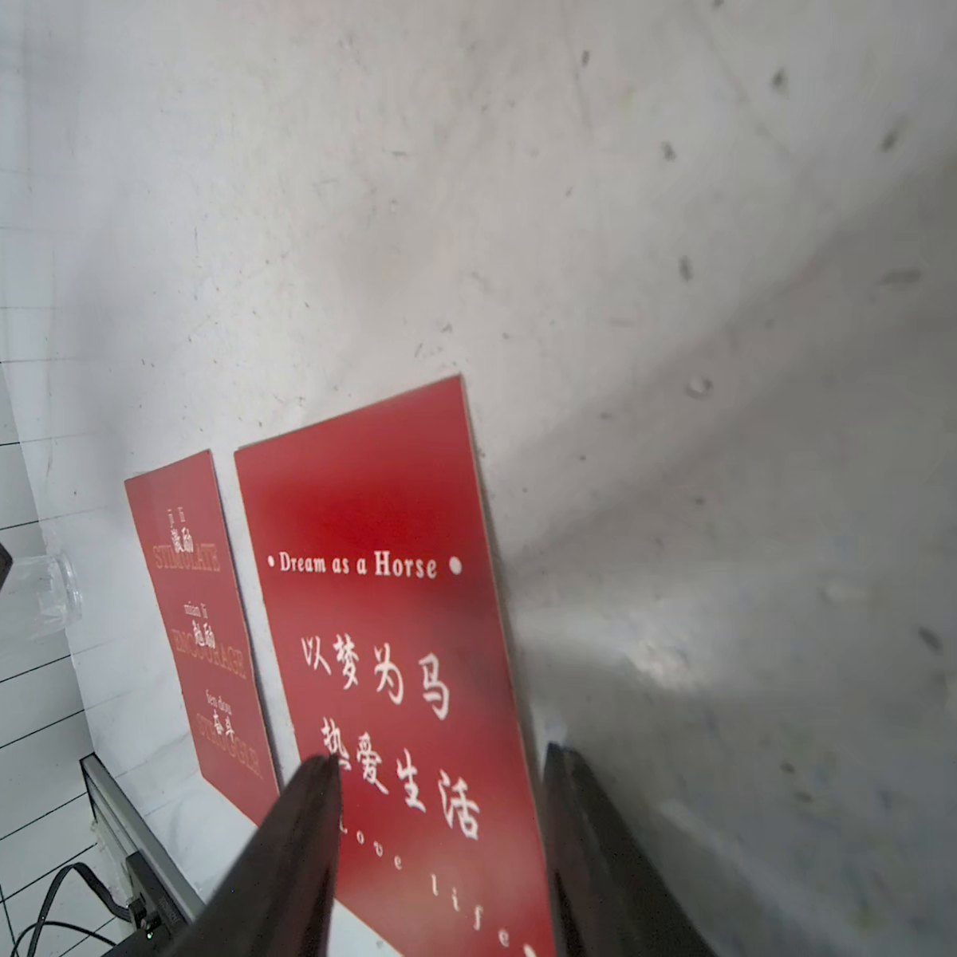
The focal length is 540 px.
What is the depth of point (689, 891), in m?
0.081
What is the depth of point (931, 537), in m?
0.055
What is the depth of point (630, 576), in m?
0.080
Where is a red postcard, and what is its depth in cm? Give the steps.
Location: (174, 496)
Endpoints: (167, 466), (240, 810)
Apparent size = √((240 - 167)² + (810 - 466)²) = 352 px
Actual size ≈ 13.7 cm
Distance = focal length · actual size / apparent size = 540 · 13.7 / 352 = 21.0 cm
